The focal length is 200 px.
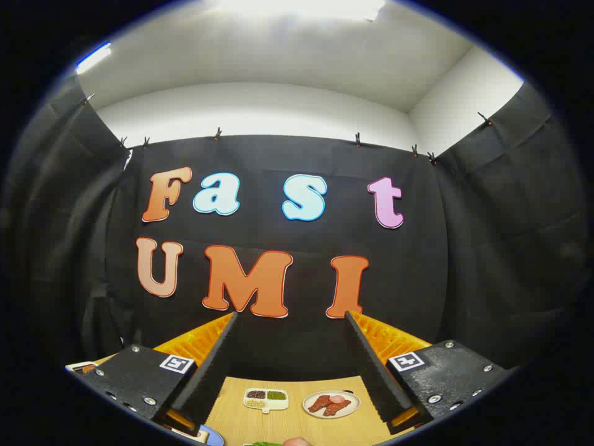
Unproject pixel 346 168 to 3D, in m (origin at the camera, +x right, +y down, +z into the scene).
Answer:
(0.230, -0.292, 0.903)

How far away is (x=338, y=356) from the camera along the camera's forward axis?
68.1cm

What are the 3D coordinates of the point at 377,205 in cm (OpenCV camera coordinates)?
(35.6, -8.9, 85.2)

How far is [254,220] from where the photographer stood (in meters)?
0.807

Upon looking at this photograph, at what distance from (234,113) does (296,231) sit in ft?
4.242

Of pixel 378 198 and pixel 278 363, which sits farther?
pixel 378 198

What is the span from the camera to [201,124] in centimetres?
125.3

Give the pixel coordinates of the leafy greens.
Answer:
[265, 444]

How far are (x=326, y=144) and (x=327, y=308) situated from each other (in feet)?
2.835

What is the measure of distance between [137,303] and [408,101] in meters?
3.146

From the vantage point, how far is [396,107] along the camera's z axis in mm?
1834

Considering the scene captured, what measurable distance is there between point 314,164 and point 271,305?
0.720 metres

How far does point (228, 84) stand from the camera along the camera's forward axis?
148.0 cm

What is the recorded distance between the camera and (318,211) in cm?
82.4

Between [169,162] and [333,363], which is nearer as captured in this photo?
[333,363]

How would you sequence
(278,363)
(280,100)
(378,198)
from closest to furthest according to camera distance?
(278,363) → (378,198) → (280,100)

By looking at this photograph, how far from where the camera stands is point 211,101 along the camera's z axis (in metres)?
1.364

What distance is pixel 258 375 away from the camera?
0.635 meters

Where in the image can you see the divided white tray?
(266, 399)
